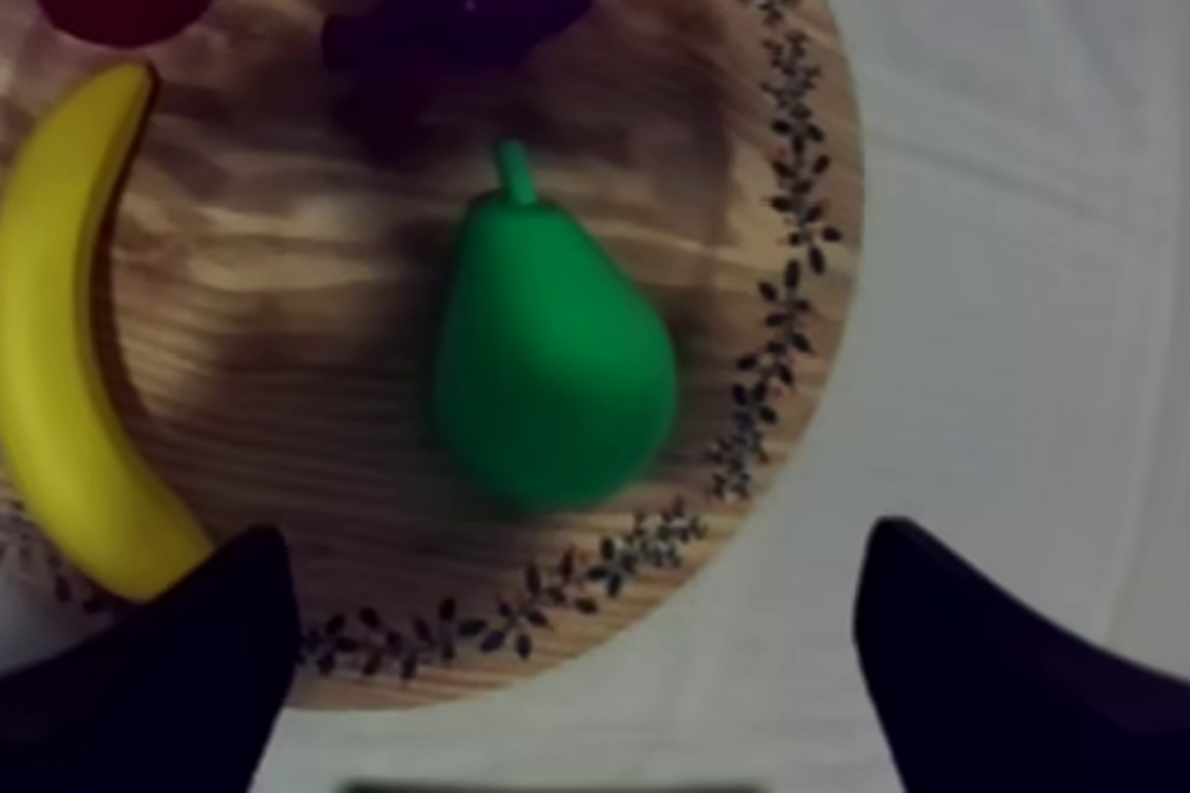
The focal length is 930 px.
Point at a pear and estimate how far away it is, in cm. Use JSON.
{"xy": [552, 376], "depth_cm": 21.0}
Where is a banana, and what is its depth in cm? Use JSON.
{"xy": [65, 352], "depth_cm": 18.8}
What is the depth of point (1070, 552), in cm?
34.7
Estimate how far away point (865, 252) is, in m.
0.296
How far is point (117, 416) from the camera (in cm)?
22.4
